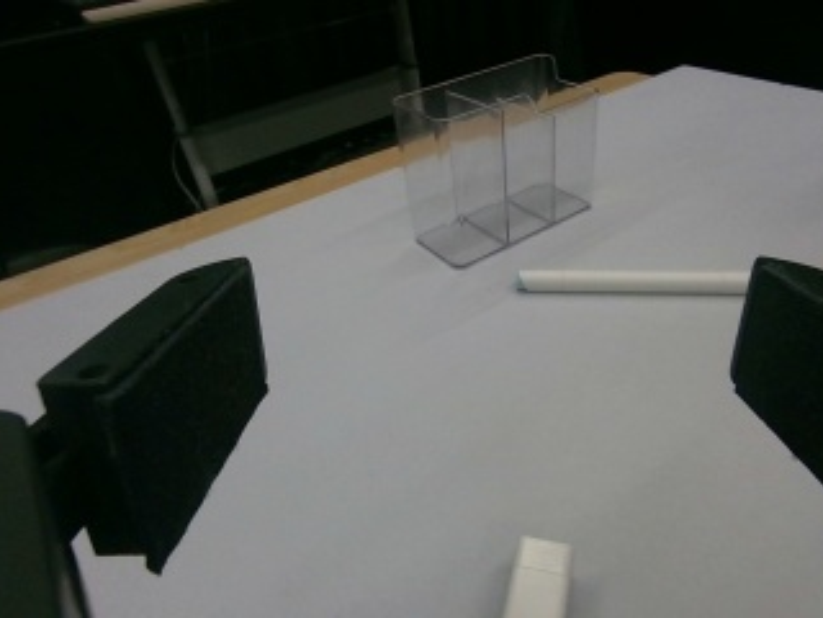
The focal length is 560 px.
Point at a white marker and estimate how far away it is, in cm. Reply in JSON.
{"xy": [541, 567], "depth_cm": 18.8}
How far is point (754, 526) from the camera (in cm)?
21.2
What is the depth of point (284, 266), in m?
0.40
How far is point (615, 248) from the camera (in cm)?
37.7
